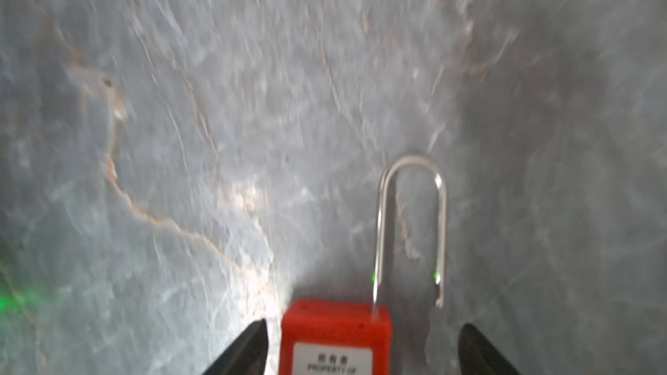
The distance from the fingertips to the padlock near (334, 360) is 1.2 centimeters.
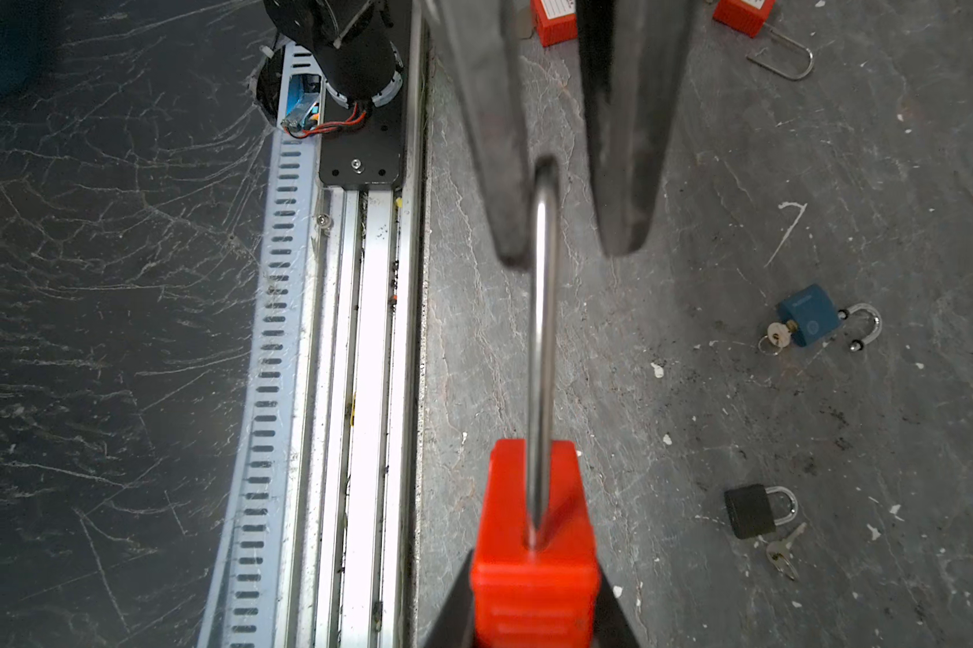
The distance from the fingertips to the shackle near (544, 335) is 6.4 centimeters.
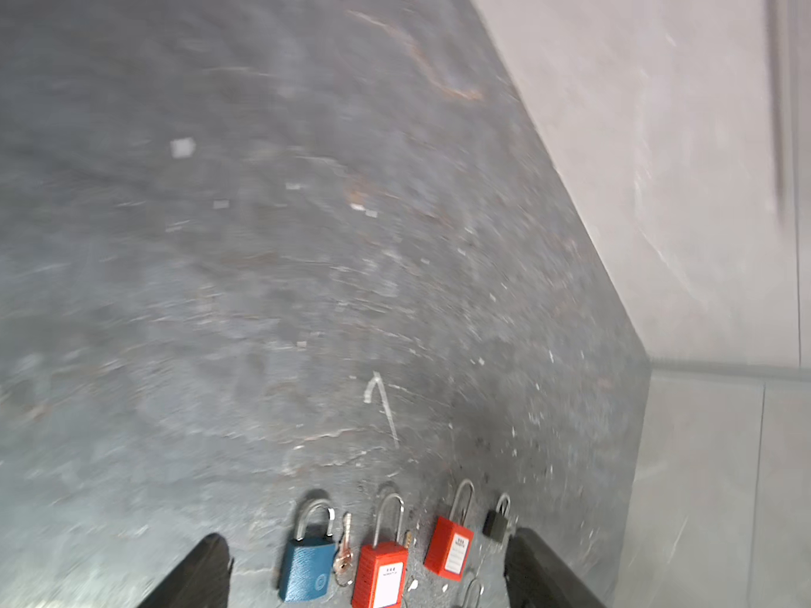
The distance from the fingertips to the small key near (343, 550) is 24.1 centimeters.
